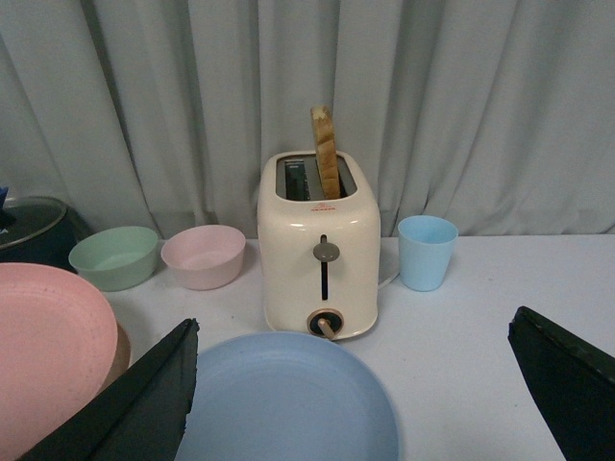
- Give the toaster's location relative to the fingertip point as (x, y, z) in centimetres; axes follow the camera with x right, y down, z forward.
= 0.3, -1.4, 25.8
